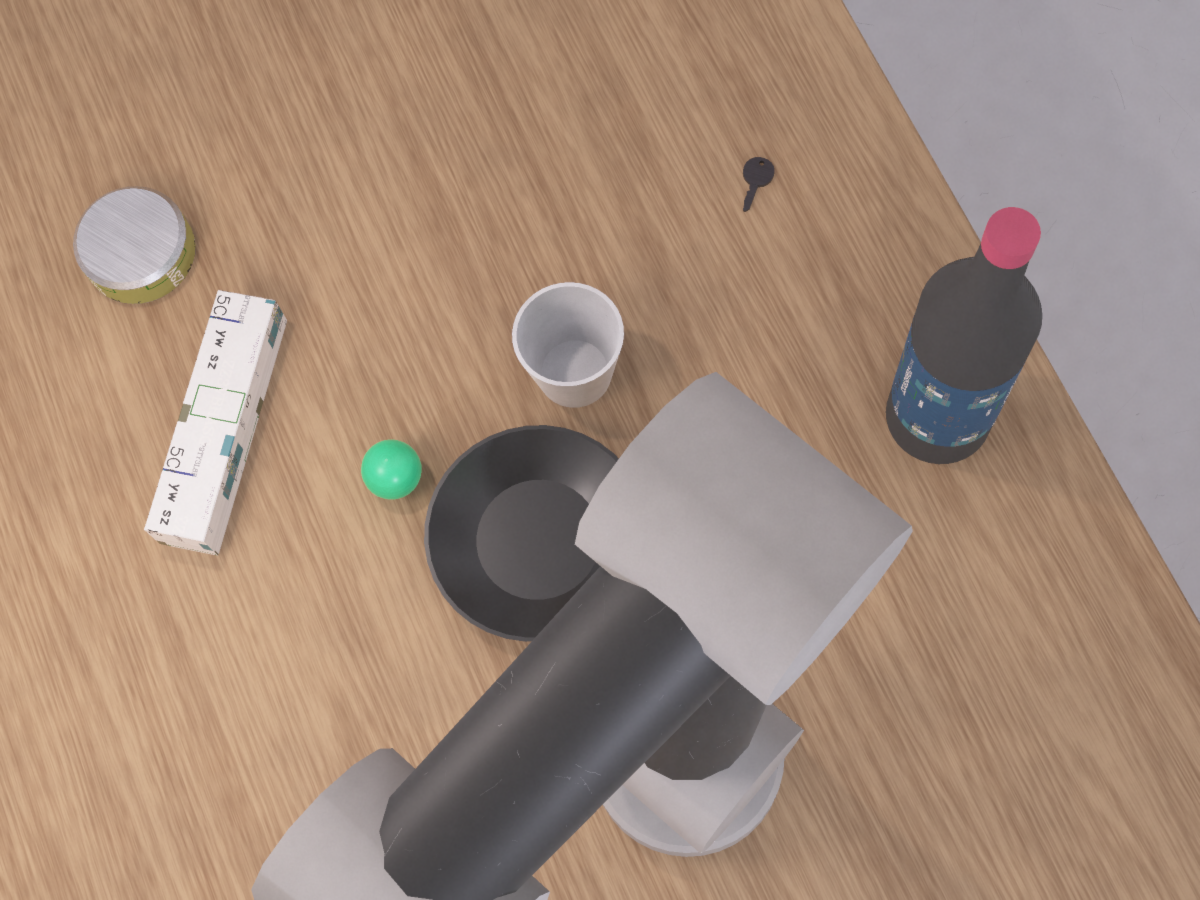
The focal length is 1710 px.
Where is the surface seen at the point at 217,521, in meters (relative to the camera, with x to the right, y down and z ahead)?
(-0.271, 0.051, 1.208)

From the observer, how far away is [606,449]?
120.9cm

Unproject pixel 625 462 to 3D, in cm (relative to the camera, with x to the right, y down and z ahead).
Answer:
(1.0, 0.5, 70.2)

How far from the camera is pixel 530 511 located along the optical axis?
3.997 feet

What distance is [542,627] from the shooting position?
1176 millimetres

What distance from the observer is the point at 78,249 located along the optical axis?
1268 millimetres

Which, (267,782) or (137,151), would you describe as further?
(137,151)

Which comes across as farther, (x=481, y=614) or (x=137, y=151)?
(x=137, y=151)

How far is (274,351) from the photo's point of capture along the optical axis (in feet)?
4.142

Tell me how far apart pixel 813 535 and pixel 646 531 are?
2.69 inches

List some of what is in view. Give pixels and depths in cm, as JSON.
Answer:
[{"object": "cup", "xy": [569, 342], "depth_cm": 125.8}, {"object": "box", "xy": [216, 423], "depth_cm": 121.4}]

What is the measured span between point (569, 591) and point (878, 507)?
0.513 m

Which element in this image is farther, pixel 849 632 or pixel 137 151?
pixel 137 151

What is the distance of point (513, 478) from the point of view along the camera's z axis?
1.225 meters

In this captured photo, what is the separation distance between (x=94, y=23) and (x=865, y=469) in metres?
0.710

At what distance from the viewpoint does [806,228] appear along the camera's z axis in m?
1.282

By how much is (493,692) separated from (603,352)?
51.1 cm

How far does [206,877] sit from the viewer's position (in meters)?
1.152
